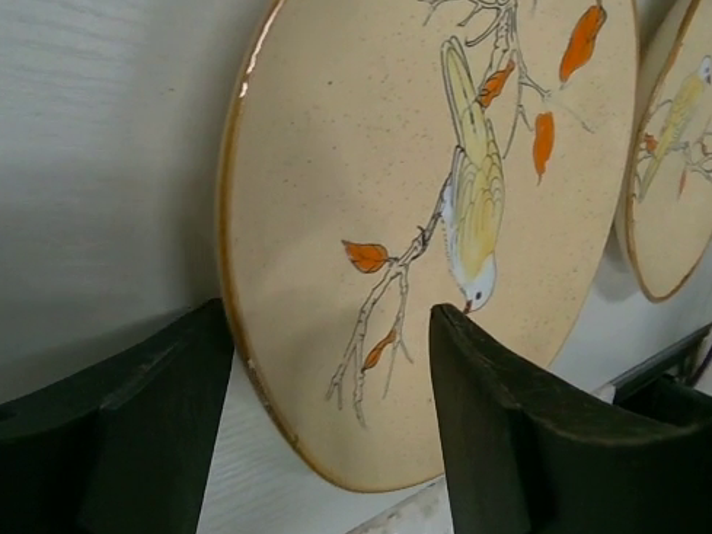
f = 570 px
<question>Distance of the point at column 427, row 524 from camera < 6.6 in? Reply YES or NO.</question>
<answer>NO</answer>
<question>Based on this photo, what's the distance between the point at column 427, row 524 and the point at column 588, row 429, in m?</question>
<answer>0.225</answer>
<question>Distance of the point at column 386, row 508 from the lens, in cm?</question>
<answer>23.9</answer>
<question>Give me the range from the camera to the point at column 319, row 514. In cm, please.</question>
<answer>20.7</answer>
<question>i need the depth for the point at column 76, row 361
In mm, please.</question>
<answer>124</answer>
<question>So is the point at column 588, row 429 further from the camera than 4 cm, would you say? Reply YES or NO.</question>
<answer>YES</answer>
